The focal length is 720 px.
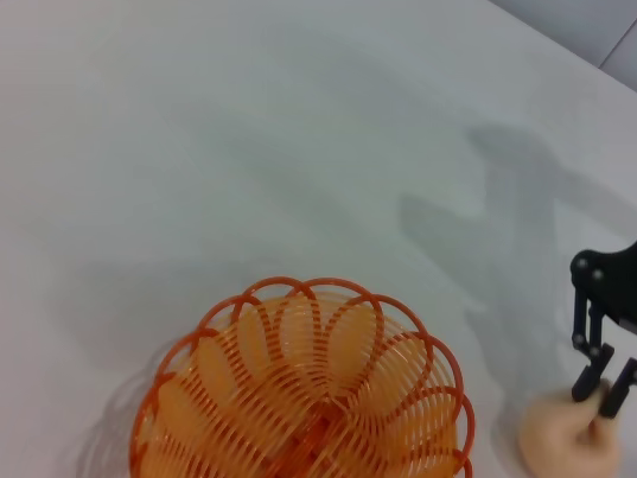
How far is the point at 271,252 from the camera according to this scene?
0.419 metres

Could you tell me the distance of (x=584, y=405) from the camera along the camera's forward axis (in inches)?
14.89

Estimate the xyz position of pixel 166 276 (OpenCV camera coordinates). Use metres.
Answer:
(-0.080, 0.020, 0.376)

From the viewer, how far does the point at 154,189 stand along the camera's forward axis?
0.414m

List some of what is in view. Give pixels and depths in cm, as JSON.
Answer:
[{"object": "basket", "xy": [303, 418], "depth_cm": 33.3}, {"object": "pastry", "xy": [568, 456], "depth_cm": 37.2}]

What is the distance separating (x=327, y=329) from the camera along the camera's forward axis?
36.3 centimetres

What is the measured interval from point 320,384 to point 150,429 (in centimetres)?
10.2

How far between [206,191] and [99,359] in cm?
13.6

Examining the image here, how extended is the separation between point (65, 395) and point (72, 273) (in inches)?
2.63

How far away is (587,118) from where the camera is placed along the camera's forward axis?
0.722 meters

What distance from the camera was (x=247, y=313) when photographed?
0.329 metres

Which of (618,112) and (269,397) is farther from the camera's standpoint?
(618,112)

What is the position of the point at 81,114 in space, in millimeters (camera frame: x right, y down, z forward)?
(-142, -75, 430)

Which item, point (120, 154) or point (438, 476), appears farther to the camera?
point (120, 154)

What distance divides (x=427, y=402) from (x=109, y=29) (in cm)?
33.4

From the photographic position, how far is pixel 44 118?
41.7 centimetres

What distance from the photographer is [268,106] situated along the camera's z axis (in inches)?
20.32

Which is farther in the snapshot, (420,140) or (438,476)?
(420,140)
